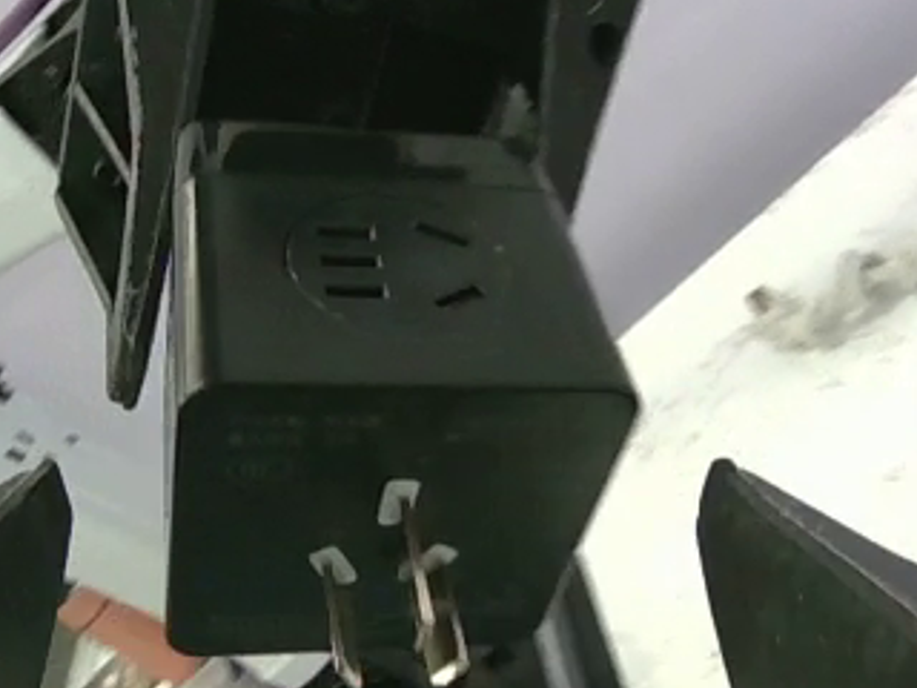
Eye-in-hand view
Set the gripper width for the black plug cube near x=385, y=313: how wide is it (cm)? Roughly is fine. Leave out the unit.
6

